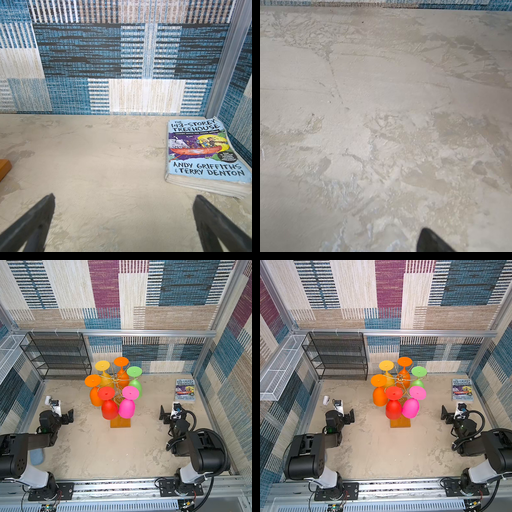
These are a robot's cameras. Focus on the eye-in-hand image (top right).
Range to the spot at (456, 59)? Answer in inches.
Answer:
13.0in.
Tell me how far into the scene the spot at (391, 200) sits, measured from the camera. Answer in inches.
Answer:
7.4in.
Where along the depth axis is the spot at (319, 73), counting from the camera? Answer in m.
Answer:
0.249m.
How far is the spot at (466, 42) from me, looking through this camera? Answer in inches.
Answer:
14.2in.
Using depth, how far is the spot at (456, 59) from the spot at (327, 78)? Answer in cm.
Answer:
17.6cm.
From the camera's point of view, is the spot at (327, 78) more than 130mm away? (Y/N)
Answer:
Y.
